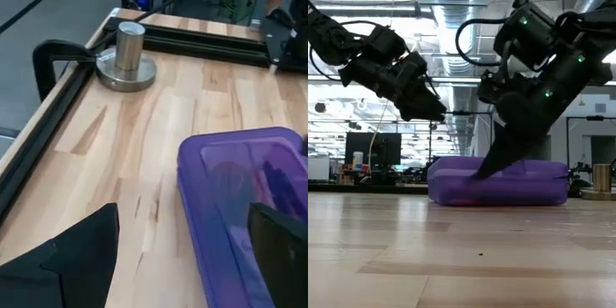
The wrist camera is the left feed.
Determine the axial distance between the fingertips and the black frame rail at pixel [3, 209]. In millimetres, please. 161 millimetres
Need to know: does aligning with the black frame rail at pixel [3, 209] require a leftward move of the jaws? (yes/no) yes
